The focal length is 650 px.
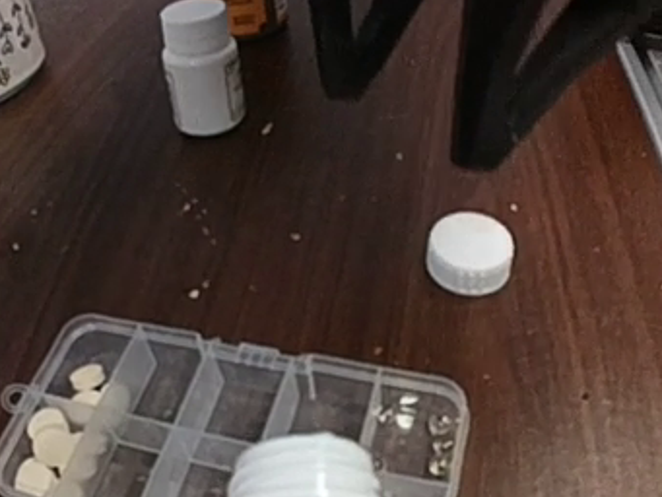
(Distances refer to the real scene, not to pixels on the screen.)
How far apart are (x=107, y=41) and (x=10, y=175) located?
5.52 inches

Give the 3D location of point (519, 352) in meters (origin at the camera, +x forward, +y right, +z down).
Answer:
(0.202, 0.061, 0.032)

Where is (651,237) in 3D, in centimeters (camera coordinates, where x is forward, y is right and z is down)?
(23.9, 12.7, -0.7)

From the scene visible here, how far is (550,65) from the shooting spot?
0.15 m

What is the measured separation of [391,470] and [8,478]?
4.40 inches

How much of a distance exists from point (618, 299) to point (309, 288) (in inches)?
4.32

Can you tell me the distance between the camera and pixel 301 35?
372 mm

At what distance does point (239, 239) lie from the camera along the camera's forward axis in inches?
9.72

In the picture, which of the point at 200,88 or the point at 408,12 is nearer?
the point at 408,12

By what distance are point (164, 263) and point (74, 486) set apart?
0.320 ft

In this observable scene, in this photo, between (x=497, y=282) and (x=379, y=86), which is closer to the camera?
(x=497, y=282)

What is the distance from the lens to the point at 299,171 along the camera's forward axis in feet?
0.91

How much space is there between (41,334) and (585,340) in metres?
0.19

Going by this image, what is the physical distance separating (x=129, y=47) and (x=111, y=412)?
27.1 centimetres

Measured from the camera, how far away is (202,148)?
293 millimetres

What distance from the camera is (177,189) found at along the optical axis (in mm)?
273

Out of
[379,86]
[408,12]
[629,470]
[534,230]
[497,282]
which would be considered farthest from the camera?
[379,86]

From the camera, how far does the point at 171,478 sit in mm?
169

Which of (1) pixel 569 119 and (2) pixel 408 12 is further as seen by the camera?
(1) pixel 569 119

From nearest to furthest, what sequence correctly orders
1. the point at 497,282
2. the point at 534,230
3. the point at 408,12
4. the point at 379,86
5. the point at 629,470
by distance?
1. the point at 629,470
2. the point at 408,12
3. the point at 497,282
4. the point at 534,230
5. the point at 379,86

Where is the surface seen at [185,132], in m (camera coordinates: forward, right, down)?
(0.304, -0.068, -0.056)

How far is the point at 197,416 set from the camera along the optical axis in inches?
7.31

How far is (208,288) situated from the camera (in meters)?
0.23
